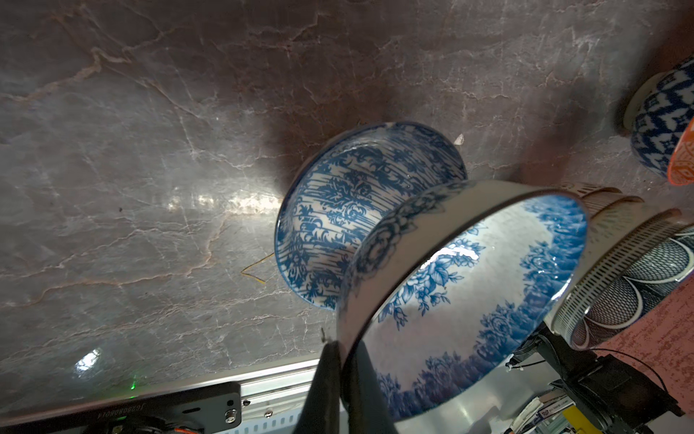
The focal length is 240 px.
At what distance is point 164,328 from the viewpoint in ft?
0.643

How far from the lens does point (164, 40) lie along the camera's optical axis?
0.382ft

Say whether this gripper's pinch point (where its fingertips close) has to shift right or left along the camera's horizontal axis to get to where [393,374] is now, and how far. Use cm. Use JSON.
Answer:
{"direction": "right", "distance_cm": 2.6}

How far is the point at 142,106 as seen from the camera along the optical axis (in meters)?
0.126

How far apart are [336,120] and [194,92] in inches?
3.16

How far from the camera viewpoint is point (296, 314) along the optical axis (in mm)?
234

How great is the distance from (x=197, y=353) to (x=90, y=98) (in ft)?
0.648

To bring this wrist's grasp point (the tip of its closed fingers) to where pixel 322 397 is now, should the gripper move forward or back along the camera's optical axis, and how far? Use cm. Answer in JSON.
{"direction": "back", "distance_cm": 2.8}

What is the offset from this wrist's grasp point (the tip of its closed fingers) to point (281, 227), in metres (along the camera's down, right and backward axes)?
(-0.045, -0.031, -0.024)

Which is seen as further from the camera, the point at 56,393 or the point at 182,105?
the point at 56,393

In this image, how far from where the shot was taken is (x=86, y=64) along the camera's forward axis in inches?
4.43

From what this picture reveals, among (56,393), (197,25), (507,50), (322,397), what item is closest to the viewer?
(322,397)

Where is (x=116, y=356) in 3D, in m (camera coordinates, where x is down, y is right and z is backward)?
(0.106, -0.182, -0.194)

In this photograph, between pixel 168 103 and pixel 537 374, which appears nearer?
pixel 168 103

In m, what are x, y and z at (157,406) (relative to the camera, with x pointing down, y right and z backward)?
(0.171, -0.178, -0.233)

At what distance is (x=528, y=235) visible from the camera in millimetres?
120

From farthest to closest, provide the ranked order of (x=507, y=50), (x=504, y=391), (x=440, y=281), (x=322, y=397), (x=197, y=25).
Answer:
(x=504, y=391) > (x=507, y=50) > (x=440, y=281) > (x=197, y=25) > (x=322, y=397)

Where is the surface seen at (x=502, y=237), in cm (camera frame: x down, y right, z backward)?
(1.1, 8.4, -13.0)

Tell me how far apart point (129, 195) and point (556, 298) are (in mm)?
238

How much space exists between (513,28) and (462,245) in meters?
0.145

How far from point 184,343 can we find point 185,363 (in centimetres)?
2.6

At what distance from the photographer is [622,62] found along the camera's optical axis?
20.8 cm

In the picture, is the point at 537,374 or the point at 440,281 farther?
the point at 537,374

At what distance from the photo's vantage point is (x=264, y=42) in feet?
0.421

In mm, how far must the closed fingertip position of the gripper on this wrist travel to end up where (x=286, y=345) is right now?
183

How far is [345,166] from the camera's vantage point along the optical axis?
0.162m

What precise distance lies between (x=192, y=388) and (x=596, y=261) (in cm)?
34.7
